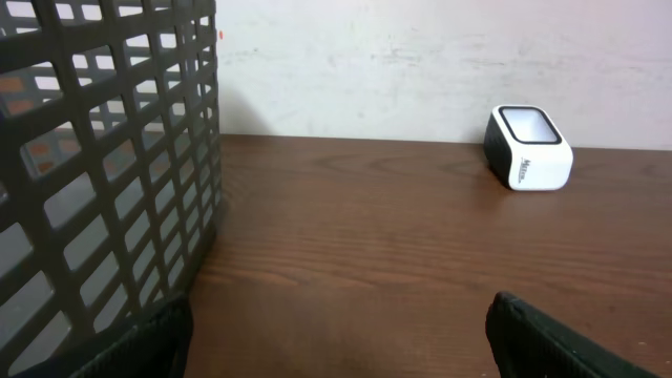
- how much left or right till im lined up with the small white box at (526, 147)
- right 0.251 m
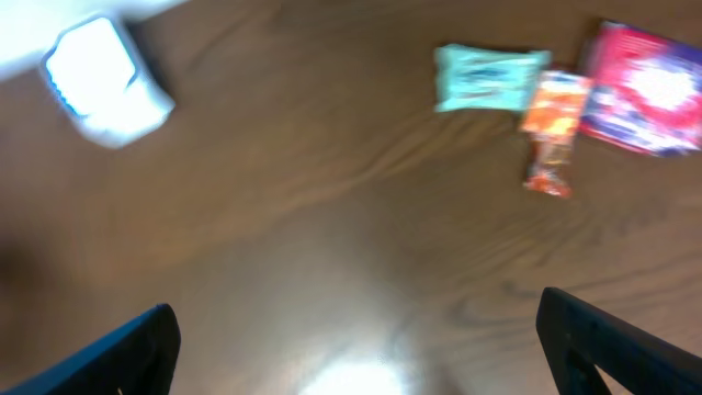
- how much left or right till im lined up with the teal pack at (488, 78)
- right 0.173 m
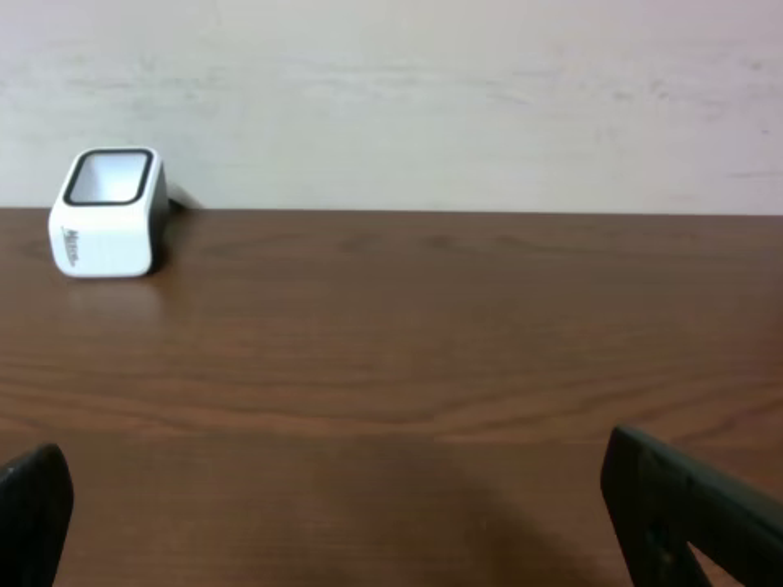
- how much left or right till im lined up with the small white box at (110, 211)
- left 0.188 m
